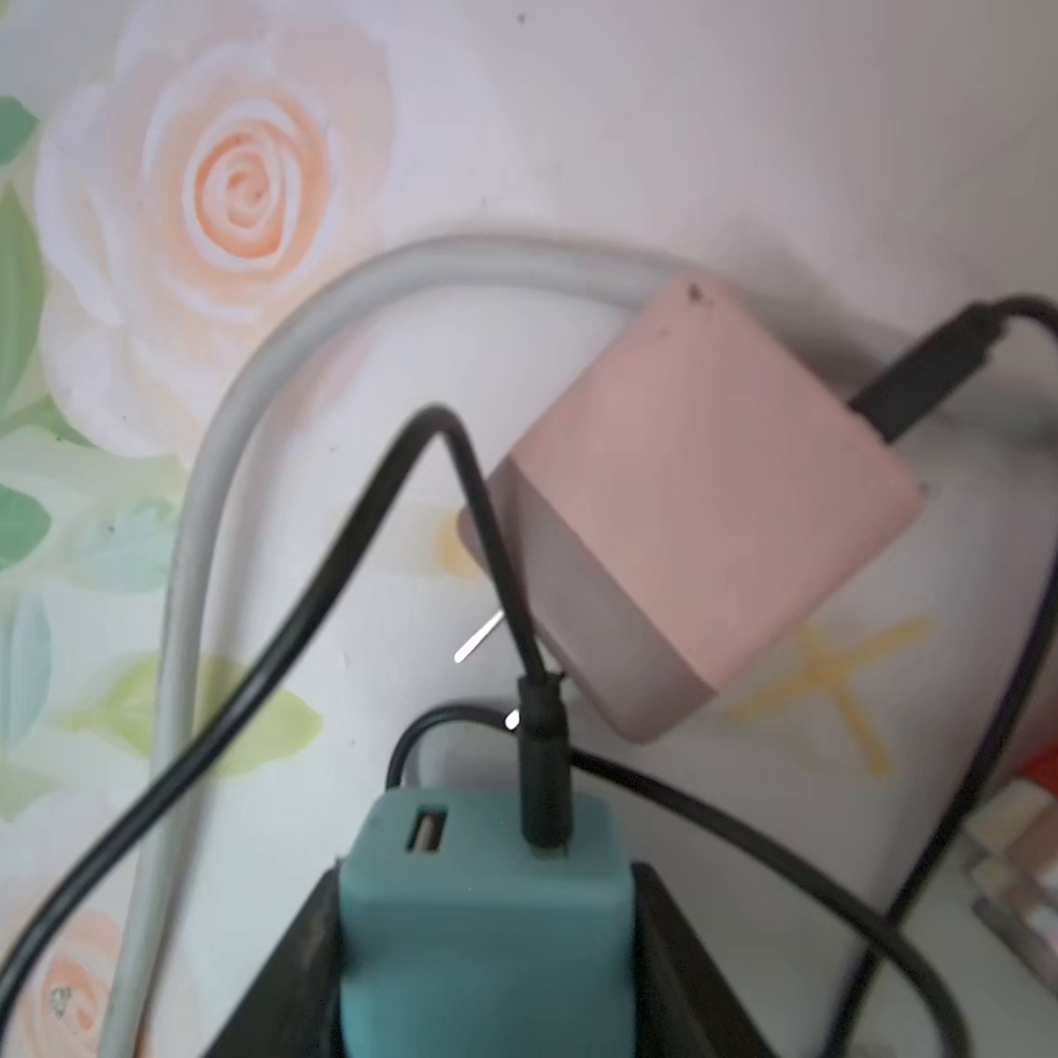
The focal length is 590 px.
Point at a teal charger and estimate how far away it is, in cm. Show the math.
Pixel: (451, 875)
Endpoints: (340, 923), (634, 923)
Size in pixels = 634 - 340 = 294 px
Actual size ≈ 3.7 cm
Depth = focal length * actual size / size in pixels = 590 * 3.7 / 294 = 7.4 cm
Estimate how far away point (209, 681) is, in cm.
12.6
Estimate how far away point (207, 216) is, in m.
0.12
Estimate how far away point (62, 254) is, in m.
0.14
